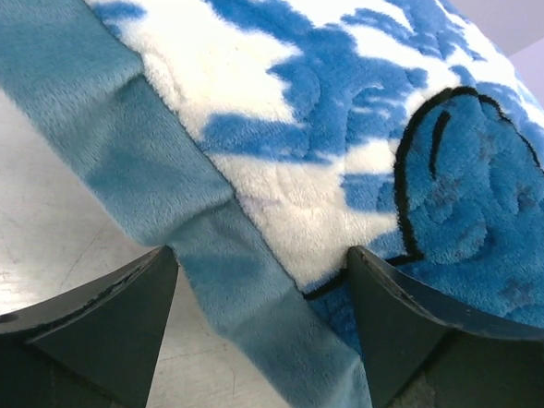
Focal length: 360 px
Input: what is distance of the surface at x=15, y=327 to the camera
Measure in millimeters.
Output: 66 mm
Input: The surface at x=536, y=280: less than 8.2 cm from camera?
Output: no
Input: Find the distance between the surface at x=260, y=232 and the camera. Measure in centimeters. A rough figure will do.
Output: 13 cm
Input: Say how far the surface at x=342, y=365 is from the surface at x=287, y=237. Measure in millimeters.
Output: 60 mm
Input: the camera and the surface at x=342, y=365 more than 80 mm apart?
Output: yes
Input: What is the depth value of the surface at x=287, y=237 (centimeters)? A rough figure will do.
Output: 13 cm
